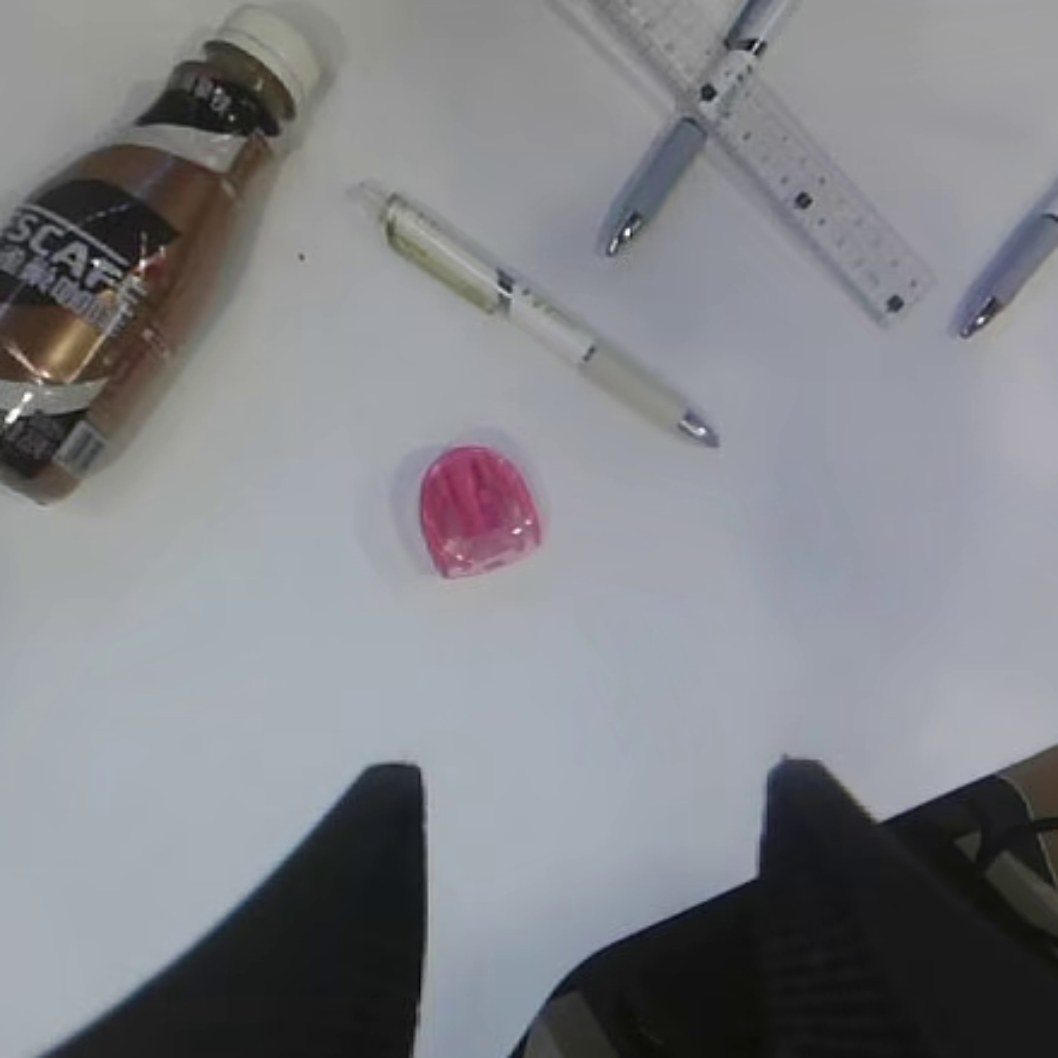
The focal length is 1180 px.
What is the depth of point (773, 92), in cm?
42.4
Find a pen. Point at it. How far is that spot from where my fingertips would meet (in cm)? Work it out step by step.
Where the fingertips would meet: pixel (596, 846), depth ≈ 12.0 cm
Pen: pixel (537, 318), depth ≈ 40.0 cm
Ahead = object depth − fingertip depth = 40.0 − 12.0 = 28.0 cm
Right of the fingertips ≈ -1.5 cm
Down from the fingertips ≈ -10.5 cm
Straight-line distance = √(ahead² + right² + down²) = √(28.0² + (-1.5)² + (-10.5)²) = 29.9 cm
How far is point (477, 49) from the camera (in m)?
0.415
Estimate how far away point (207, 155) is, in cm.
35.8
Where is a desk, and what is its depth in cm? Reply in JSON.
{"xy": [167, 650], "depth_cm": 38.0}
